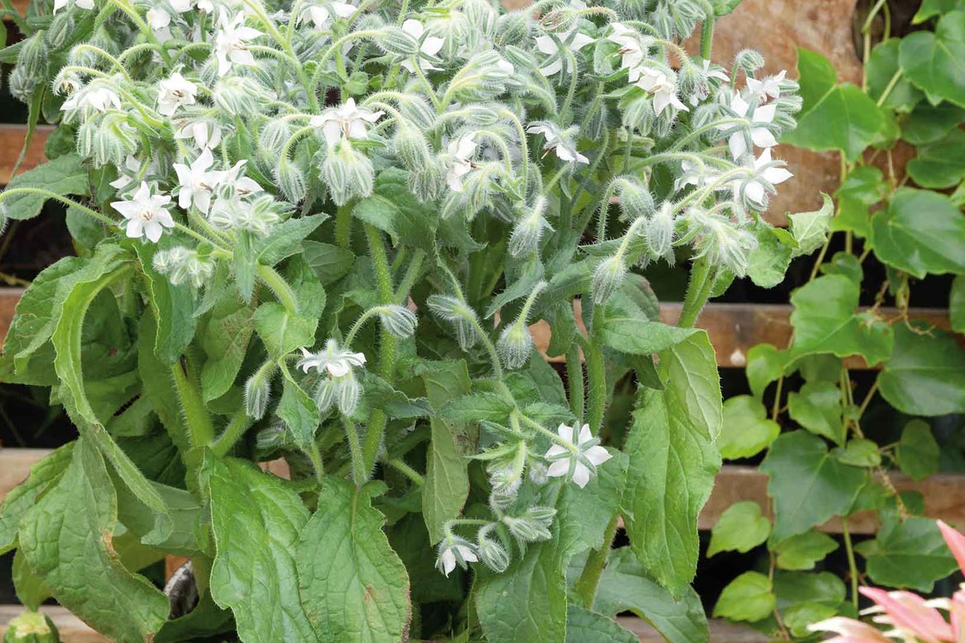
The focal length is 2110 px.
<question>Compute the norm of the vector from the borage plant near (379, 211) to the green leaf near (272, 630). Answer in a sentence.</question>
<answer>In the real scene, the borage plant near (379, 211) and the green leaf near (272, 630) are separated by 6.5 in, point to point.</answer>
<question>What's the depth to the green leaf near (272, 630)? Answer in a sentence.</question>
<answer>The estimated depth of the green leaf near (272, 630) from the camera is 31.7 in.</answer>
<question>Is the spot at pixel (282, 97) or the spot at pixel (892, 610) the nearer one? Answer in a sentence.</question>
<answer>Of the spot at pixel (282, 97) and the spot at pixel (892, 610), the camera is closer to the spot at pixel (892, 610).</answer>
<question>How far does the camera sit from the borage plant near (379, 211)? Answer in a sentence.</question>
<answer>Measured from the camera, the borage plant near (379, 211) is 30.7 in away.</answer>
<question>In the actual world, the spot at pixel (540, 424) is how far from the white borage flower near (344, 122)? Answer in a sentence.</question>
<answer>The white borage flower near (344, 122) lies at a distance from the spot at pixel (540, 424) of about 5.6 in.</answer>
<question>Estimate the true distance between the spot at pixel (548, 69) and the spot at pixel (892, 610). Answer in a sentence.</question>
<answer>distance from the spot at pixel (548, 69) to the spot at pixel (892, 610) is roughly 9.6 in</answer>
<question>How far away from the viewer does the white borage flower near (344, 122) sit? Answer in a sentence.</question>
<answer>The white borage flower near (344, 122) is at a depth of 29.4 in.</answer>
